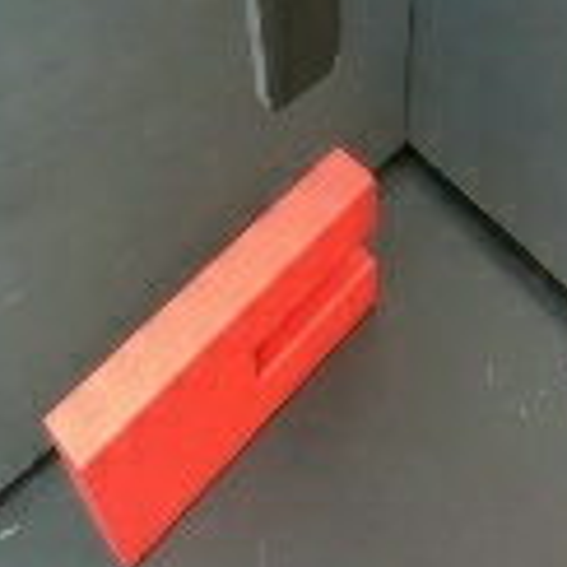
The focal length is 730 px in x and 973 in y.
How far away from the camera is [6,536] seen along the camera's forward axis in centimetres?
32.3

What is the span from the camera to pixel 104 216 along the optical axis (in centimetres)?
34.5

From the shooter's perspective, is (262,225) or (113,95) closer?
(262,225)

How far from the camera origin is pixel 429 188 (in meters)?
0.402

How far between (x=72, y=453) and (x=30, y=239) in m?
0.096

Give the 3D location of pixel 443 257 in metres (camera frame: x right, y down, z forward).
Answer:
(0.084, -0.010, 0.376)

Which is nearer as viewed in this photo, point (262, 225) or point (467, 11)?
point (262, 225)

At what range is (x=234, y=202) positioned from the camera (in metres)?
0.368

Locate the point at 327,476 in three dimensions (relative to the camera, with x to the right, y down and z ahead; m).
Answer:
(0.020, 0.064, 0.319)

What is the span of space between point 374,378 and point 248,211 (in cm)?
9.0

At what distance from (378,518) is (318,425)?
0.149 feet

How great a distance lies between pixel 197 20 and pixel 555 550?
24.5 cm

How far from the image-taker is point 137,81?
35.1 centimetres

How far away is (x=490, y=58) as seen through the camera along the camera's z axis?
38.0cm

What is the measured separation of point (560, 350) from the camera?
0.338 m

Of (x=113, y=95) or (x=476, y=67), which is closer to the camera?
(x=113, y=95)

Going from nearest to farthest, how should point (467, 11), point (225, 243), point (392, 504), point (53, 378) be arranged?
point (392, 504), point (53, 378), point (225, 243), point (467, 11)

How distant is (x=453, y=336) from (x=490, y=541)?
0.275 ft

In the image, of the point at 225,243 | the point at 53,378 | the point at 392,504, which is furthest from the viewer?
the point at 225,243

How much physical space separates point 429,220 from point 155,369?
0.575 ft

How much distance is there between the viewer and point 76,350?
0.339 m

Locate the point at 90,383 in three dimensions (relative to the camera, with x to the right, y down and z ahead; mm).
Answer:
(-70, 28, 279)

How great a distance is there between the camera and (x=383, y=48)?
1.326ft
